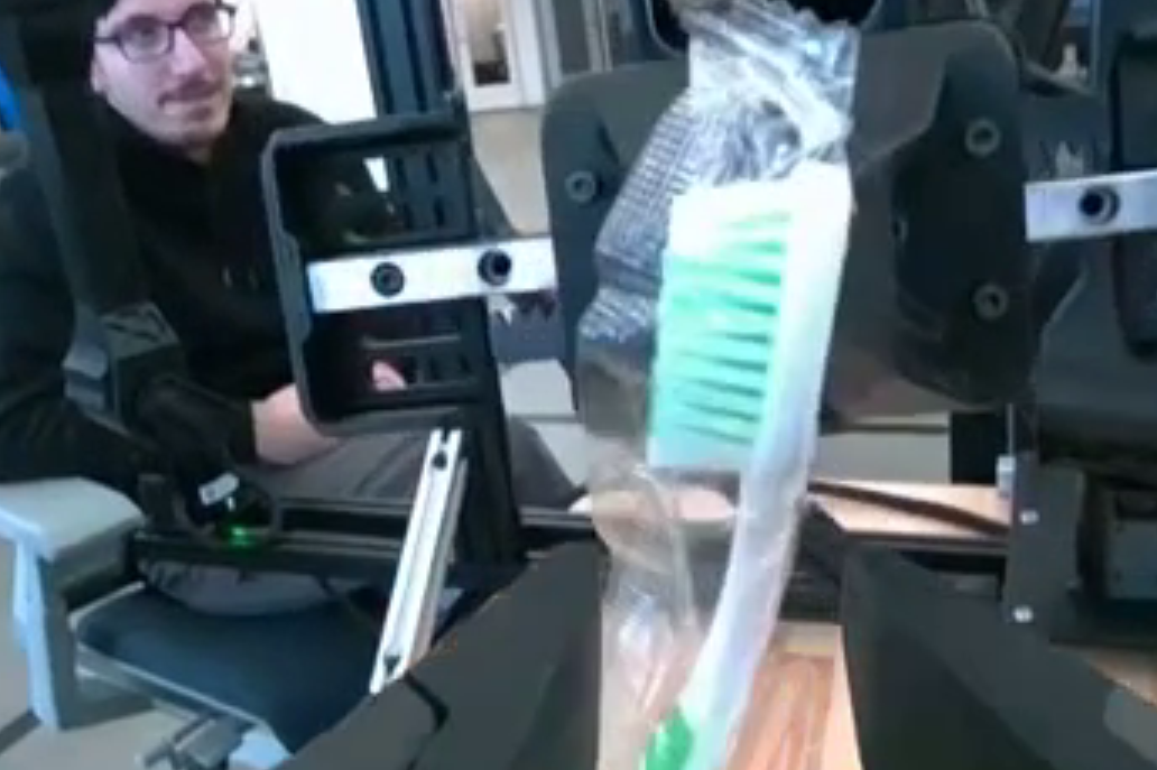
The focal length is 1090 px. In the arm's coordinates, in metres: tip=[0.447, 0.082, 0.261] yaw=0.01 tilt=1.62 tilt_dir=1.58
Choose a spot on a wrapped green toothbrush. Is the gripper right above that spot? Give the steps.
Wrapped green toothbrush: at (728, 398)
Spot straight below the gripper: (724, 584)
Offset right in the picture ≈ 0.002 m
Offset up in the picture ≈ 0.003 m
Picture right, in the arm's axes = (cos(yaw), sin(yaw)) = (cos(0.01), sin(0.01)) = (1.000, 0.010)
Picture up, in the arm's axes = (-sin(yaw), cos(yaw)) = (-0.010, 1.000)
Move = offset right · picture right + offset up · picture up = 0.002 · (1.000, 0.010) + 0.003 · (-0.010, 1.000) = (0.002, 0.003) m
Goal = tip + move = (0.447, 0.082) + (0.002, 0.003) = (0.449, 0.085) m
Length of the move = √(0.002² + 0.003²) = 0.004 m
Lined up (within 0.02 m)? 0.004 < 0.02, so yes
